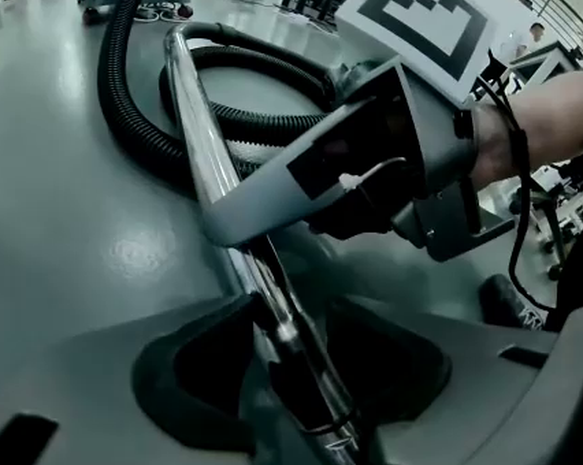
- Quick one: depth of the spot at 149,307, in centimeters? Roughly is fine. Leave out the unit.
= 15
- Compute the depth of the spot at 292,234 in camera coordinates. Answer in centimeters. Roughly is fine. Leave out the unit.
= 22
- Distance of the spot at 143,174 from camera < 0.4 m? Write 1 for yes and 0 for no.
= 1
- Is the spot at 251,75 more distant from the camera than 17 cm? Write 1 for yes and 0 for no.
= 1
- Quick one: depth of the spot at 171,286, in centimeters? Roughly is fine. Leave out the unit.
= 16
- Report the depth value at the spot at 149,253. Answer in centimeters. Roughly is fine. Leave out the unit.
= 16
